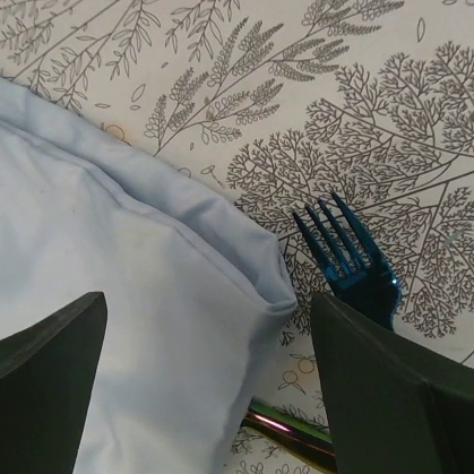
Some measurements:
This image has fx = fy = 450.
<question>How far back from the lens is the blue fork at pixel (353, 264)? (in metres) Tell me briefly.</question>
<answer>0.173 m from the camera.</answer>
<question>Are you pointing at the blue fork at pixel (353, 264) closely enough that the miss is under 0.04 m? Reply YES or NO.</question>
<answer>NO.</answer>
